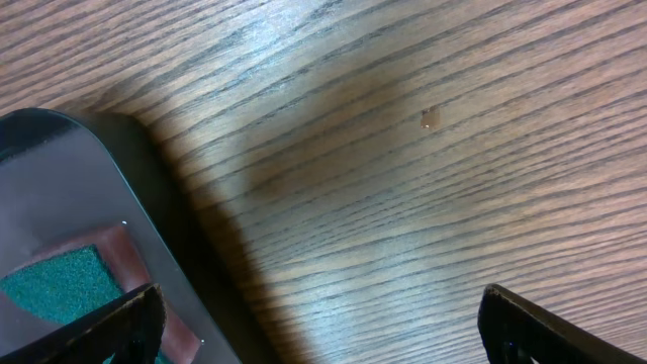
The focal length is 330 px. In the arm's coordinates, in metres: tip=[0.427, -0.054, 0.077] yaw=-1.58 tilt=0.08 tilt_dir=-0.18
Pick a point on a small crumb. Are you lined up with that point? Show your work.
Small crumb: at (430, 121)
Going straight down, the gripper lands at: (319, 195)
Gap right in the picture: about 0.053 m
Gap up in the picture: about 0.038 m
Picture right, in the arm's axes = (cos(yaw), sin(yaw)) = (cos(-1.58), sin(-1.58)) = (-0.009, -1.000)
Picture up, in the arm's axes = (-sin(yaw), cos(yaw)) = (1.000, -0.009)
Move = gap right * picture right + gap up * picture up = 0.053 * (-0.009, -1.000) + 0.038 * (1.000, -0.009) = (0.038, -0.053) m
New position = tip + move = (0.427, -0.054) + (0.038, -0.053) = (0.465, -0.107) m
Length of the move = sqrt(0.038^2 + (-0.053)^2) = 0.065 m
Lined up (within 0.02 m)? 0.065 >= 0.02, so no
